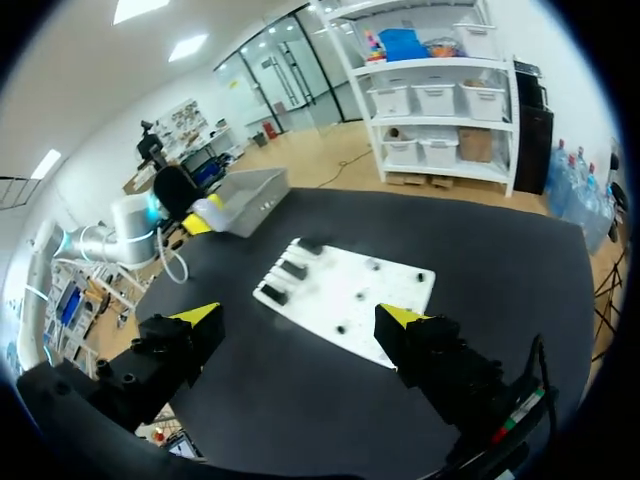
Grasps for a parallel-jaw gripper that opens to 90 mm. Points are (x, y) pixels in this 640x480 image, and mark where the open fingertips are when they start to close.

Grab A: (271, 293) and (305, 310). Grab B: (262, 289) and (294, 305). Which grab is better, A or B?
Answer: B

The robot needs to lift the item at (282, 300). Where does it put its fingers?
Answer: [[270, 306], [283, 288]]

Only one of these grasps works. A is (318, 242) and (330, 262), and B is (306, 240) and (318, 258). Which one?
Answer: B

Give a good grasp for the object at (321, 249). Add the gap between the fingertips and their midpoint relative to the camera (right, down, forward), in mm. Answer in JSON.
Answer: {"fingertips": [[303, 260], [321, 239]], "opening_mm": 58, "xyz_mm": [11, 32, 420]}

